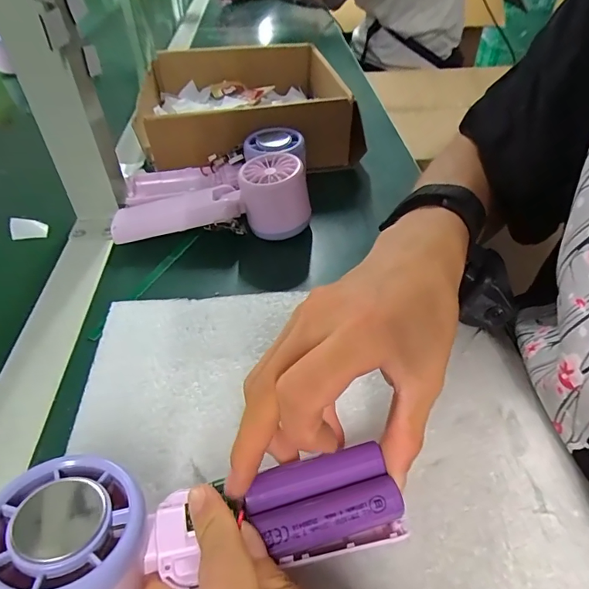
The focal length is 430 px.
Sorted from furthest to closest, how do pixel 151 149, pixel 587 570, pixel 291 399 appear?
pixel 151 149, pixel 587 570, pixel 291 399

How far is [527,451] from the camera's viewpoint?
22.1cm

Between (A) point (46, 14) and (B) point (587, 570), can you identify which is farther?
(A) point (46, 14)

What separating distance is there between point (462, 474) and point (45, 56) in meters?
0.362

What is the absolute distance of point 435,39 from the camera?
111.8cm

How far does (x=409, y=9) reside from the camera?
105.6 centimetres

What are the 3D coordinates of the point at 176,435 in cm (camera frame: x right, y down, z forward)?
(-6.5, 7.8, 23.9)

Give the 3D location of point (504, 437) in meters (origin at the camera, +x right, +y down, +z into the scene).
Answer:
(0.111, 0.076, 0.229)

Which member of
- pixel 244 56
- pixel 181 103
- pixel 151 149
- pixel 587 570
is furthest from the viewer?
pixel 244 56

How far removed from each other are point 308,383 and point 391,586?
10.8 cm

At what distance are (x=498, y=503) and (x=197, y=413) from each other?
16.1 centimetres

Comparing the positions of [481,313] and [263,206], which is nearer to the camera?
[481,313]

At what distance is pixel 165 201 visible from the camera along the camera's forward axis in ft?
1.217

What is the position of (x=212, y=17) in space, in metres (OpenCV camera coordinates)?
(-0.216, -0.732, 1.146)

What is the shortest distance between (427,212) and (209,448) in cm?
18.3

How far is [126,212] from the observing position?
1.220 feet

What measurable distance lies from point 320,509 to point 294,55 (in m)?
0.583

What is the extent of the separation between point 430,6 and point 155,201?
40.33 inches

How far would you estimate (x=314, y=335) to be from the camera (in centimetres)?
18.1

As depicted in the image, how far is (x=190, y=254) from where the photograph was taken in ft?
1.182

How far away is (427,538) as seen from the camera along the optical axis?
202 millimetres

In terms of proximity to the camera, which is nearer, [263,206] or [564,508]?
[564,508]

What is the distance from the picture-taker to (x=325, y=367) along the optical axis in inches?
6.25
